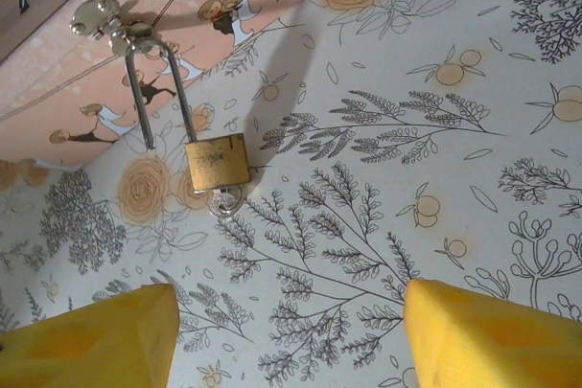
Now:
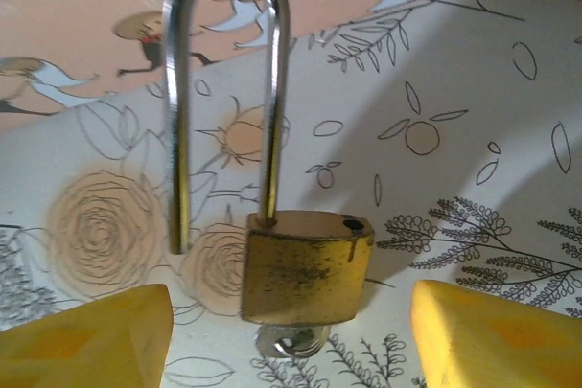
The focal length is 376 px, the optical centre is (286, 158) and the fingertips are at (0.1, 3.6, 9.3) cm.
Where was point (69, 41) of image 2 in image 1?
[108, 92]
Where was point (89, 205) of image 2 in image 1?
[134, 178]
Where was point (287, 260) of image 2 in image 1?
[202, 152]
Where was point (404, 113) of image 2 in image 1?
[261, 84]
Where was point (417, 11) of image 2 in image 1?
[258, 38]
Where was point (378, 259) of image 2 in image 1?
[261, 155]
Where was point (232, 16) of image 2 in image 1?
[168, 65]
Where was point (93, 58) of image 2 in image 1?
[120, 100]
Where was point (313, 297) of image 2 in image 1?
[220, 169]
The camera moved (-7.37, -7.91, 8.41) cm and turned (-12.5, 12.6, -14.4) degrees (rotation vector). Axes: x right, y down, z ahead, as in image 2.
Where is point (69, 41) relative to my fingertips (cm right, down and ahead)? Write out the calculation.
Same point in image 1: (108, 92)
Lens distortion: small
Corrected for the turn = (108, 92) rotated by (12.5, -12.6, 14.4) degrees = (12, -80)
Parallax in y = -80 - 41 = -121 px
Pixels from centre = -80 - 158 = -238 px
Depth = (focal length * move down - pixels from centre * move ahead) / parallax = (376 * (-7.91) - (-238) * 8.41) / (-121) = (-2974.16 - (-2001.58)) / (-121) = -972.58 / (-121) = 8.0 cm
Right of the camera = (x - centre x) * depth / focal length = (69 - 286) * 8.0 / 376 = -4.6 cm
Down from the camera = (y - centre y) * depth / focal length = (41 - 158) * 8.0 / 376 = -2.5 cm
From the fingertips = (right, down, depth) - fingertips = (-4.6, -2.5, 8.0) - (0.1, 3.6, 9.3) = (-4.7, -6.1, -1.3) cm
Is that point where the fingertips would close? no
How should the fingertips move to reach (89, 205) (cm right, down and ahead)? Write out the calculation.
Same point in image 1: (134, 178)
Lens distortion: small
Corrected for the turn = (134, 178) rotated by (12.5, -12.6, 14.4) degrees = (32, 37)
Parallax in y = 37 - 205 = -168 px
Pixels from centre = 37 - 158 = -121 px
Depth = (focal length * move down - pixels from centre * move ahead) / parallax = (376 * (-7.91) - (-121) * 8.41) / (-168) = (-2974.16 - (-1017.61)) / (-168) = -1956.55 / (-168) = 11.6 cm
Right of the camera = (x - centre x) * depth / focal length = (89 - 286) * 11.6 / 376 = -6.1 cm
Down from the camera = (y - centre y) * depth / focal length = (205 - 158) * 11.6 / 376 = 1.4 cm
From the fingertips = (right, down, depth) - fingertips = (-6.1, 1.4, 11.6) - (0.1, 3.6, 9.3) = (-6.2, -2.2, 2.3) cm
Is that point where the fingertips would close? no
